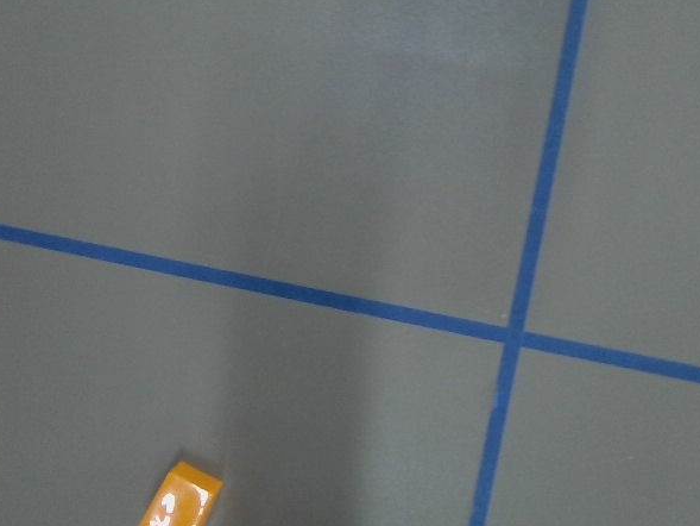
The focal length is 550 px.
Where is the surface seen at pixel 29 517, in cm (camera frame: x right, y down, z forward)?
(-21.3, 16.9, 36.3)

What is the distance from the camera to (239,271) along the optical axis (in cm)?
35.0

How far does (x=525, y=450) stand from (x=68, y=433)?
294 mm

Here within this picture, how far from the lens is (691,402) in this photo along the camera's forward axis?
330 millimetres

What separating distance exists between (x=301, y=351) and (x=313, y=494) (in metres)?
0.090

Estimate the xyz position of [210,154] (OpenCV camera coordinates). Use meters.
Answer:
(-0.089, -0.070, 0.351)

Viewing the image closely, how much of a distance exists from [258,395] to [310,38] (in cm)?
22.8

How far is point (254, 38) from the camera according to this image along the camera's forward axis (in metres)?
0.348

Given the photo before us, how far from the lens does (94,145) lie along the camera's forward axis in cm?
35.7

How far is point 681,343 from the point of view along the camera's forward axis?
33.0 cm

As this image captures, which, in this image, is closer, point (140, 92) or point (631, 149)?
point (631, 149)

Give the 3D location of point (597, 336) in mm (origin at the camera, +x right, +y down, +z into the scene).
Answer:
(149, 44, 334)

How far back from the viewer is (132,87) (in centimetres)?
35.5

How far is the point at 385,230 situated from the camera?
1.125ft

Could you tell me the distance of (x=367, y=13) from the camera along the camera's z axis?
13.48 inches

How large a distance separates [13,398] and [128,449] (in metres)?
0.086

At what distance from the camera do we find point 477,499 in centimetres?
34.0

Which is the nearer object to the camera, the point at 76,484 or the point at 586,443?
the point at 586,443

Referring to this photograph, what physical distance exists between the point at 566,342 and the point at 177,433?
251 mm

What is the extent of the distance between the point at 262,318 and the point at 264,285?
2.1 cm

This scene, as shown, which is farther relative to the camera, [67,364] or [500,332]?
[67,364]
